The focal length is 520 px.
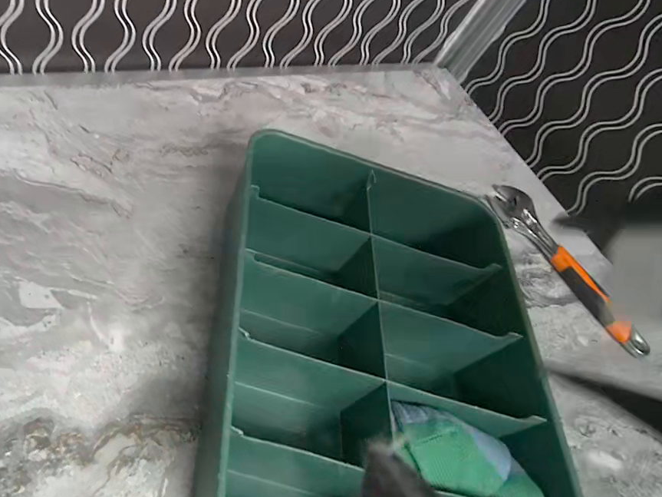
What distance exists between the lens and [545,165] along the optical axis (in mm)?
815

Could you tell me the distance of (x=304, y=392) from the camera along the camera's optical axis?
15.95 inches

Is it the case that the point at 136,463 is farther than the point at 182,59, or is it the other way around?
the point at 182,59

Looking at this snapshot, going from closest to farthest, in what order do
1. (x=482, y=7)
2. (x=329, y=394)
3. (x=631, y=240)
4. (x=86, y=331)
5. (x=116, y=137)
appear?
(x=631, y=240) → (x=86, y=331) → (x=329, y=394) → (x=116, y=137) → (x=482, y=7)

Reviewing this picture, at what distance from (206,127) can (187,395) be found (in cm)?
27.9

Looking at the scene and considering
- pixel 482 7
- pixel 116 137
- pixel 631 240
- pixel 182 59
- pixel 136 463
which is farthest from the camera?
pixel 482 7

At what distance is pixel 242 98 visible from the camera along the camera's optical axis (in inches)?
23.46

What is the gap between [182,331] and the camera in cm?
40.9

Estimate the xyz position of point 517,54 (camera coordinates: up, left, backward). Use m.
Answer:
(0.259, -0.247, -0.823)

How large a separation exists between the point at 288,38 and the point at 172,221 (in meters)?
0.312

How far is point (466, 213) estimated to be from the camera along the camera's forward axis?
521mm

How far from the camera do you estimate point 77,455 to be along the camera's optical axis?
32.3 centimetres

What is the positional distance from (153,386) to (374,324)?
0.567 feet

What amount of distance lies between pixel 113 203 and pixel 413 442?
0.958ft

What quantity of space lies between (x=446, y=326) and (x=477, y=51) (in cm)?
55.7

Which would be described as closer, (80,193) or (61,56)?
(80,193)

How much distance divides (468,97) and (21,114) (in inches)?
24.63

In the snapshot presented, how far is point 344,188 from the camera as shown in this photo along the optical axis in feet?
1.598

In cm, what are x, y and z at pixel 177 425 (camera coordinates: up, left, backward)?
(-12.0, 11.1, -36.9)

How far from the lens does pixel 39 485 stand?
30.3 cm

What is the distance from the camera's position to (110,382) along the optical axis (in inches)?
14.09

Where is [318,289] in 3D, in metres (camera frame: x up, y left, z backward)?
(-0.028, 0.014, -0.412)

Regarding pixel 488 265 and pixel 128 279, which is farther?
pixel 488 265
